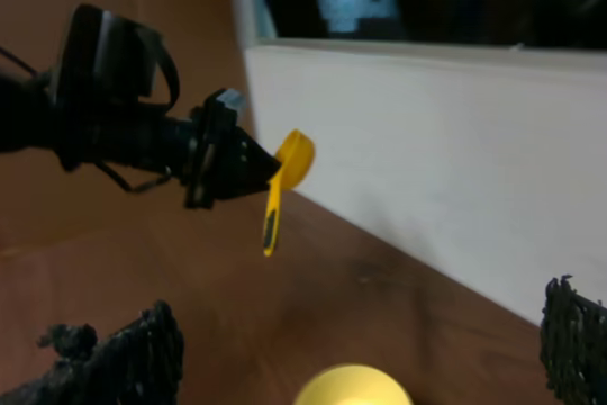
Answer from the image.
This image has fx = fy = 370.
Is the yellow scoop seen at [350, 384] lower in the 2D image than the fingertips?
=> yes
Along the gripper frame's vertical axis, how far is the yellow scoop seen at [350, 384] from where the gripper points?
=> 11 inches down
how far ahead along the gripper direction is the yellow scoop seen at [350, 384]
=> 8 inches
